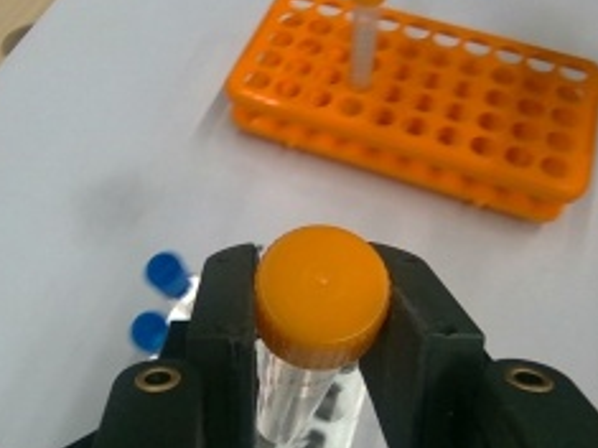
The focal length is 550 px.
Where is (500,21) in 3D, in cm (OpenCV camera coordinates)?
(17.1, -17.3, 49.6)

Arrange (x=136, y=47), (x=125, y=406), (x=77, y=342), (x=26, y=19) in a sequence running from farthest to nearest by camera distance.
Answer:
(x=26, y=19) → (x=136, y=47) → (x=77, y=342) → (x=125, y=406)

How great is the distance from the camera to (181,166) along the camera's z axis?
0.405 metres

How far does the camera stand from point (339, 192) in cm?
39.9

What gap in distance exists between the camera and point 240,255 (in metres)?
0.105

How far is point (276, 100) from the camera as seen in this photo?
378 millimetres

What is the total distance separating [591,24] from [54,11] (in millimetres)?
468

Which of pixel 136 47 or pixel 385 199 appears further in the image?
pixel 136 47

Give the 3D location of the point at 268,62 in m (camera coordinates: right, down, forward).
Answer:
(-0.023, -0.117, 0.409)

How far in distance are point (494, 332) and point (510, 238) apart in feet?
0.234

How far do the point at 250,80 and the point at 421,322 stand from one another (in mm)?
339

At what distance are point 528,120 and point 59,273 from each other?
0.324 metres

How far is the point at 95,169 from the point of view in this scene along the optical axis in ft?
1.316

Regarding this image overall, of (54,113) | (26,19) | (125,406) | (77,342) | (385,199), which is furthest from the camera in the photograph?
(26,19)

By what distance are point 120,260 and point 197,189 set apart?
0.075 m

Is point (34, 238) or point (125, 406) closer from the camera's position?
point (125, 406)

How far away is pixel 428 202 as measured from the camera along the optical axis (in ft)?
1.305

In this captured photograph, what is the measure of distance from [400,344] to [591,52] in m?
0.483

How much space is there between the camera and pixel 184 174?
1.317ft

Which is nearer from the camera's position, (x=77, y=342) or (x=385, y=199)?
(x=77, y=342)

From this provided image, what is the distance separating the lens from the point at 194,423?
0.061 metres

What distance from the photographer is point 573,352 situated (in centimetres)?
34.4

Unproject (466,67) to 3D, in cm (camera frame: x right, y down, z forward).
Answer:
(11.8, -11.0, 40.6)
